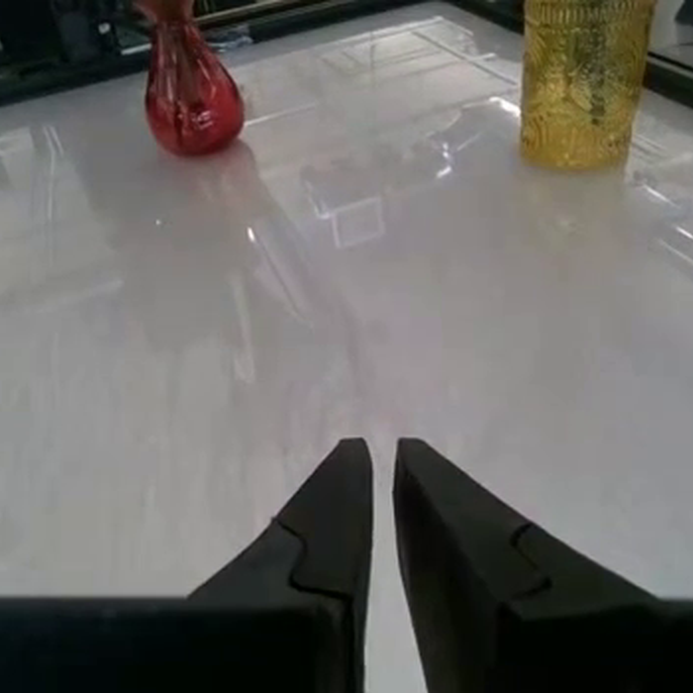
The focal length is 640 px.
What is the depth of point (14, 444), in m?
0.263
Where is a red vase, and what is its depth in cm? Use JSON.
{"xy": [193, 101], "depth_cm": 42.7}
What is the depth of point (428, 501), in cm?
7.9
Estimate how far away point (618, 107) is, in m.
0.337
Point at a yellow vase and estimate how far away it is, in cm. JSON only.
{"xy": [585, 32], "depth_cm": 31.3}
